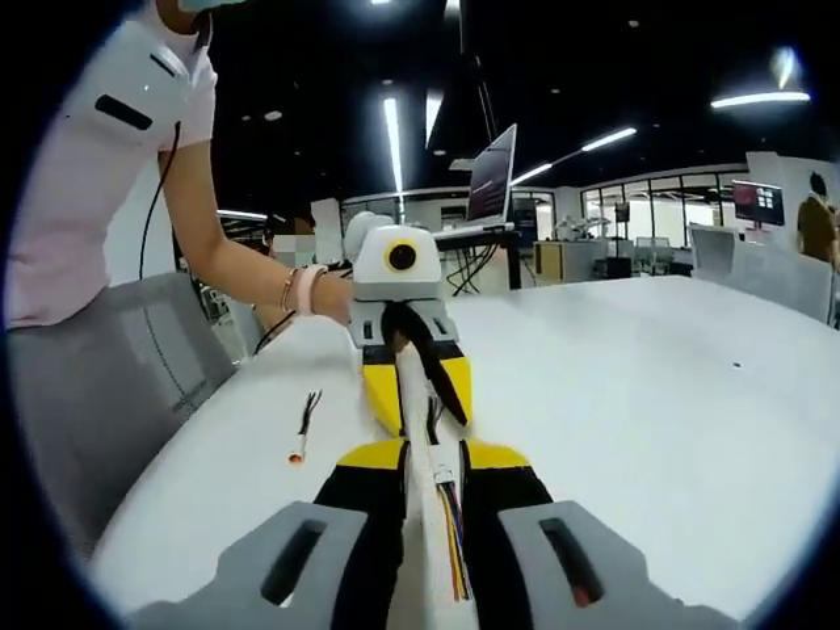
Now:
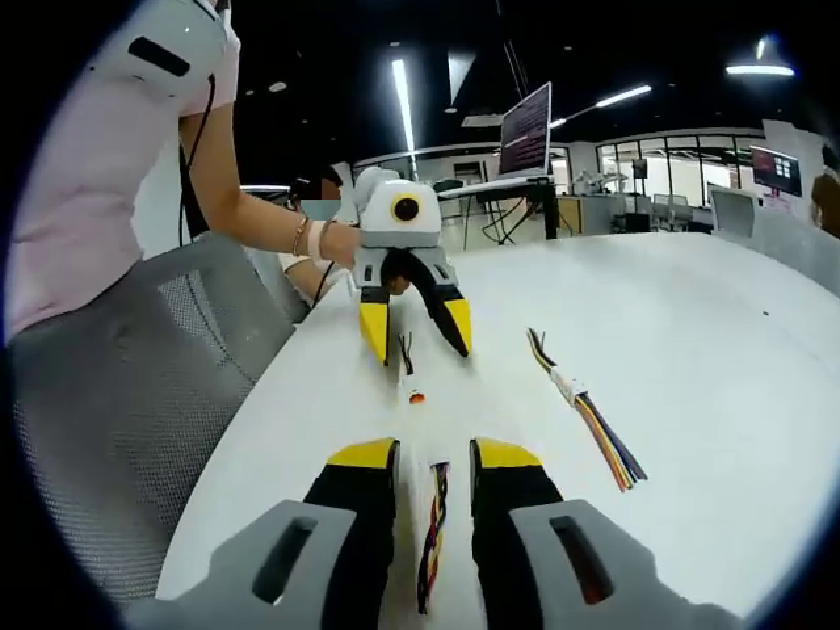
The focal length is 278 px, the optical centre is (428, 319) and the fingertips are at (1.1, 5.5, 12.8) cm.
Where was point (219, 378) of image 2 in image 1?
[167, 402]
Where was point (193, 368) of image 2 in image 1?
[145, 390]
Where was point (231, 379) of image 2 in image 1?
[177, 405]
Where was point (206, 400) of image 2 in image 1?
[153, 420]
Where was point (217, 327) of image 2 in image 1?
[169, 357]
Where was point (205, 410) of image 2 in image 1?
[151, 428]
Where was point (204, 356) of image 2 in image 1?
[155, 381]
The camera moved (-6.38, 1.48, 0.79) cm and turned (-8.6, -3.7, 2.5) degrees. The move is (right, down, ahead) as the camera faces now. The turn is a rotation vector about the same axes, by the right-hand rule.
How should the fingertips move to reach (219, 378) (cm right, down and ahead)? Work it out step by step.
Same point in image 1: (167, 402)
Lens distortion: too large to triangulate
Depth ≈ 19.5 cm
Right of the camera ≈ -18.9 cm
Down from the camera ≈ 5.4 cm
From the fingertips = (right, down, depth) − fingertips = (-18.9, 5.4, 19.5) − (1.1, 5.5, 12.8) = (-20.0, -0.1, 6.7) cm
Would the fingertips close on that exact spot? no
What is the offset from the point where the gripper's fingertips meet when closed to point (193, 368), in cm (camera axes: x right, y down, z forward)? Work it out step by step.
Same point in image 1: (145, 390)
Lens distortion: too large to triangulate
Depth ≈ 17.2 cm
Right of the camera ≈ -20.2 cm
Down from the camera ≈ 4.2 cm
From the fingertips = (right, down, depth) − fingertips = (-20.2, 4.2, 17.2) − (1.1, 5.5, 12.8) = (-21.3, -1.3, 4.4) cm
Would the fingertips close on that exact spot? no
